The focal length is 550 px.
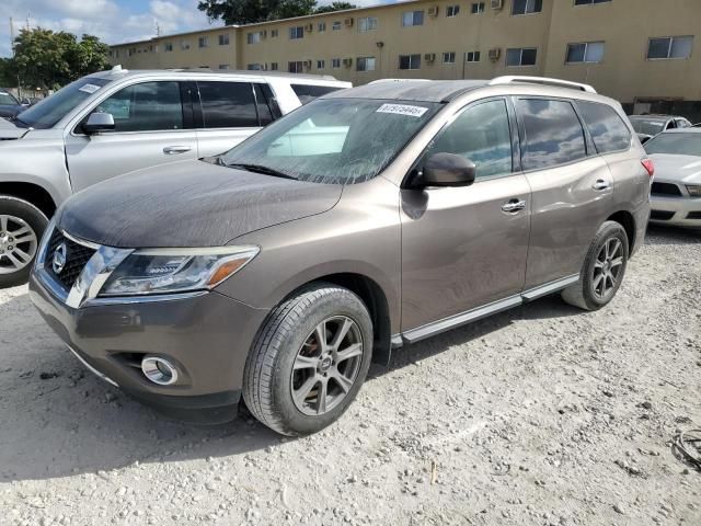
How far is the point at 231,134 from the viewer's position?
5.64 meters

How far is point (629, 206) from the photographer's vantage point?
453cm

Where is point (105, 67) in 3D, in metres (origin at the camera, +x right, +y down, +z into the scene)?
(-23.06, -18.42, 51.59)

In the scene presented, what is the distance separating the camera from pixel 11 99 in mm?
15789

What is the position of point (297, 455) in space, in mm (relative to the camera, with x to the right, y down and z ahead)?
(-254, 921, 2623)

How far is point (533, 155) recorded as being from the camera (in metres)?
3.71

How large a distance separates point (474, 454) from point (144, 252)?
5.98 feet

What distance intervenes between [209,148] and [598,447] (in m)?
4.31

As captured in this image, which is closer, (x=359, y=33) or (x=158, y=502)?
(x=158, y=502)

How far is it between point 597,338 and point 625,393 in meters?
0.86

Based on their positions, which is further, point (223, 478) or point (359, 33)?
point (359, 33)

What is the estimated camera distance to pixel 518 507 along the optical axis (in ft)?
7.72

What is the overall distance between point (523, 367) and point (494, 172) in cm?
129

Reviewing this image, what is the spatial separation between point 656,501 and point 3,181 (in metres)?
4.92

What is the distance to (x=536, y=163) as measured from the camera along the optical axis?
12.2ft

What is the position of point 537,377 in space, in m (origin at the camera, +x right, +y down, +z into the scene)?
(1.19, 0.73, 3.49)

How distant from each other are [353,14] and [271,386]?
3631 centimetres

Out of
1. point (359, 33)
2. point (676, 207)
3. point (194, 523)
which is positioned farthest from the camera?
point (359, 33)

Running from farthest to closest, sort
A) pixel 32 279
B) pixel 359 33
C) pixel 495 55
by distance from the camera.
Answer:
pixel 359 33, pixel 495 55, pixel 32 279

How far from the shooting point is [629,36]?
24.0 metres

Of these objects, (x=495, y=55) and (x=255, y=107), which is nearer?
(x=255, y=107)

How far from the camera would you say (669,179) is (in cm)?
774

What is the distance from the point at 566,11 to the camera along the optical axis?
83.8 ft
